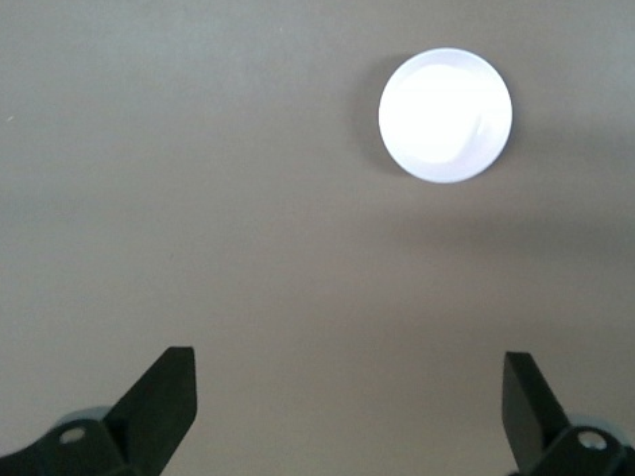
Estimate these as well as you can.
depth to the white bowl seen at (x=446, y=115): 0.51 m
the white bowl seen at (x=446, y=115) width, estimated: 0.13 m
